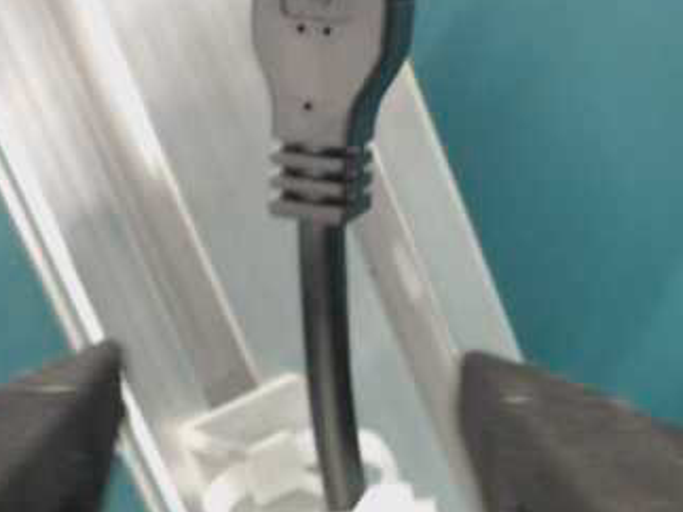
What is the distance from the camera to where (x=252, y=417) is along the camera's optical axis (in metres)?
0.191

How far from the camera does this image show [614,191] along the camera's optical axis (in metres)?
0.250

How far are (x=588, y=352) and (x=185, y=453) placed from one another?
89mm

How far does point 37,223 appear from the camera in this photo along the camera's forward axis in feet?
0.612

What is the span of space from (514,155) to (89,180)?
85mm

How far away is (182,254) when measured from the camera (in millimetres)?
194

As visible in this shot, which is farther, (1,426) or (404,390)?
(404,390)

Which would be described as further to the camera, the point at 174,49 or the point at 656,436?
the point at 174,49

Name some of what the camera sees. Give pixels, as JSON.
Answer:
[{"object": "USB cable", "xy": [333, 318]}]

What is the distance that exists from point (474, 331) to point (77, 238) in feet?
0.202

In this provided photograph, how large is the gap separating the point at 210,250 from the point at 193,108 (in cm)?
2.0

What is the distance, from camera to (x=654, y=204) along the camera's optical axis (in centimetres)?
25.3

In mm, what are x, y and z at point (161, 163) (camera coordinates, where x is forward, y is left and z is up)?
(193, 25, 13)

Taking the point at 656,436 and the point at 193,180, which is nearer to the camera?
the point at 656,436

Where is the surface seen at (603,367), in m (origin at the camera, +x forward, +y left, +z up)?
(0.251, -0.048, -0.020)

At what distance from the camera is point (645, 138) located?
252mm

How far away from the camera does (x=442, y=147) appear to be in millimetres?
238

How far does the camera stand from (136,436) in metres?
0.196
